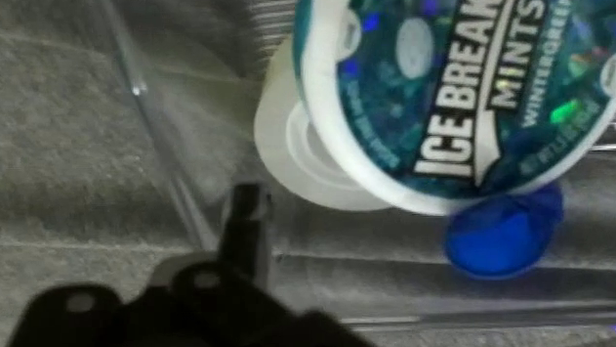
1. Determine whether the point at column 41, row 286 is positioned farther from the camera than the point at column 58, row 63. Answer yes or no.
Yes.
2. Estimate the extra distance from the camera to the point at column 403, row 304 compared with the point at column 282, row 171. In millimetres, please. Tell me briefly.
61 millimeters behind.
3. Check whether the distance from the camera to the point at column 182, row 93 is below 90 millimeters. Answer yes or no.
No.
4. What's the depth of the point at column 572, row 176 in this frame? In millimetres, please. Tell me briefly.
Looks like 219 millimeters.
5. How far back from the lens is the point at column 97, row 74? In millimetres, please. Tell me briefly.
Roughly 217 millimeters.
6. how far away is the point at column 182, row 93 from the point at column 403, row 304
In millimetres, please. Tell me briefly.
I get 115 millimeters.
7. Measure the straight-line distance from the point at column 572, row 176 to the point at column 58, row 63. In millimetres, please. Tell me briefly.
Just about 160 millimeters.
